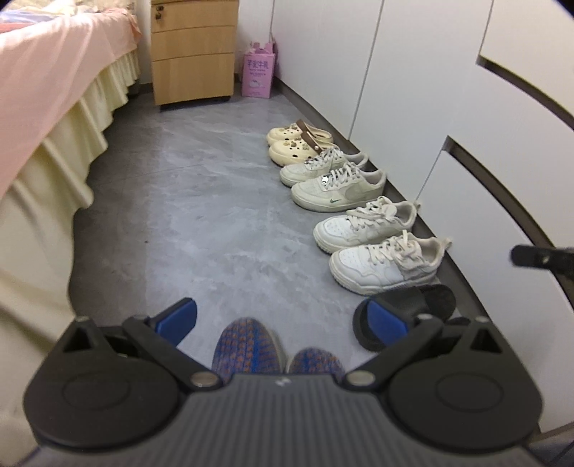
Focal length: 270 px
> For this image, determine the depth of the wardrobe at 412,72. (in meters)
Roughly 0.510 meters from the viewpoint.
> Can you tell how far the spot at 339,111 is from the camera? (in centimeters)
It's about 85.4 centimeters away.
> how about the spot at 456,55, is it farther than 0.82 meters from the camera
no
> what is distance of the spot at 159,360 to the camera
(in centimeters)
Its depth is about 6.5 centimeters.
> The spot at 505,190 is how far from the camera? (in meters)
Approximately 0.381 meters.
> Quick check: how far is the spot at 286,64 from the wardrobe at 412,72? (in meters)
My estimate is 0.889 meters.
